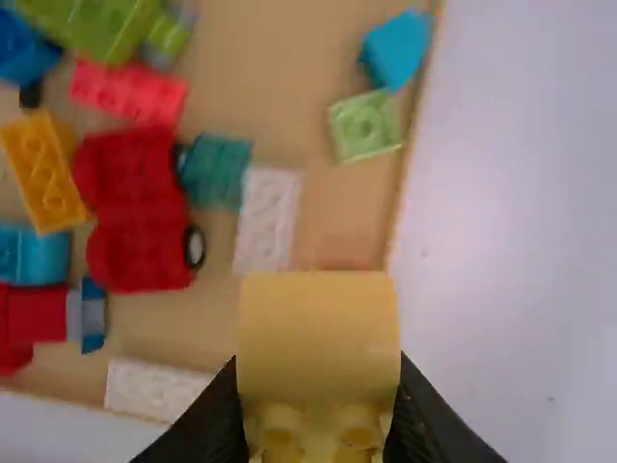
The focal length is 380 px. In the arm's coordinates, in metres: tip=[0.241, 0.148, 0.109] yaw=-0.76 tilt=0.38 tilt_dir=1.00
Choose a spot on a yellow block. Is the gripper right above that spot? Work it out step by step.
Yellow block: at (40, 144)
Going straight down, the gripper lands at: (318, 371)
Gap right in the image ≈ -0.168 m
Gap up in the image ≈ 0.076 m
Image right, in the arm's axes = (cos(yaw), sin(yaw)) = (cos(-0.76), sin(-0.76)) = (0.725, -0.689)
Image up, in the arm's axes = (-sin(yaw), cos(yaw)) = (0.689, 0.725)
Move = gap right × image right + gap up × image up = -0.168 × (0.725, -0.689) + 0.076 × (0.689, 0.725) = (-0.069, 0.171) m
New position = tip + move = (0.241, 0.148) + (-0.069, 0.171) = (0.172, 0.319) m
Distance to move = √((-0.069)² + 0.171²) = 0.184 m
Lined up (within 0.02 m)? 0.184 ≥ 0.02, so no
